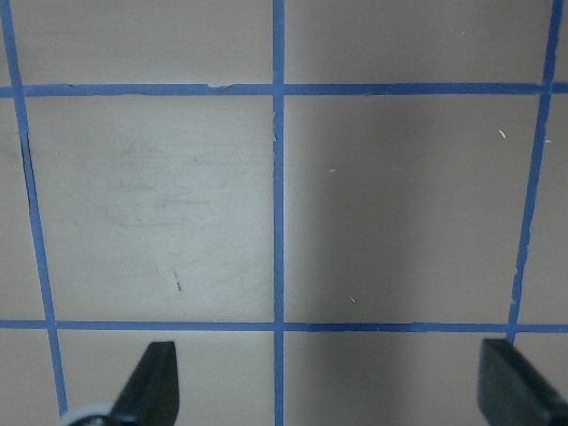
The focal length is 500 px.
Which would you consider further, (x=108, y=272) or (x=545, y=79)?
(x=108, y=272)

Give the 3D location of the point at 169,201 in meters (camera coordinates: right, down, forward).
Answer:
(-0.111, -0.011, 0.494)

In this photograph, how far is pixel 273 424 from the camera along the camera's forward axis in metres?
0.56

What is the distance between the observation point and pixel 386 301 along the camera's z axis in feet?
1.69

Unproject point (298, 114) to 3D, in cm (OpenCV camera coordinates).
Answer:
(1.3, -9.0, 46.8)

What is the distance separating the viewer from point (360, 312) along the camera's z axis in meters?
0.52

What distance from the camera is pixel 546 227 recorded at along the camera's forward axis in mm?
486

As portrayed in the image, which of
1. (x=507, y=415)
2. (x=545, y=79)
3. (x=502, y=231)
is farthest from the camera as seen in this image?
(x=502, y=231)

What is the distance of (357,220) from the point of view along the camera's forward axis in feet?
1.61

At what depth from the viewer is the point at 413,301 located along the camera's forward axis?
1.681 ft

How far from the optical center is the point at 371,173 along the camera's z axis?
0.48 metres

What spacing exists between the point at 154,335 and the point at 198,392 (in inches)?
3.20

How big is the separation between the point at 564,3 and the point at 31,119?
48.8 centimetres

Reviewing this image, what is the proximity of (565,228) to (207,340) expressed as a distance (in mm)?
378

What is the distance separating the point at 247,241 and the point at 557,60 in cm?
32.8

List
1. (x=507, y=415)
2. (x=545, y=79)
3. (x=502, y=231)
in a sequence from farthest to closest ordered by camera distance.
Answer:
(x=502, y=231)
(x=545, y=79)
(x=507, y=415)

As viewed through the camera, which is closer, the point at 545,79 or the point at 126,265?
the point at 545,79

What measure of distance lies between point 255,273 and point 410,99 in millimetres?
224

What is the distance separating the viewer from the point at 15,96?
1.552ft

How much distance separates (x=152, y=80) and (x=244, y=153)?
106 millimetres

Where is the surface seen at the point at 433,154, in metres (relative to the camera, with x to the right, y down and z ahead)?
(0.140, -0.054, 0.472)

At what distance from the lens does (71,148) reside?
484mm

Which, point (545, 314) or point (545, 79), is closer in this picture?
point (545, 79)
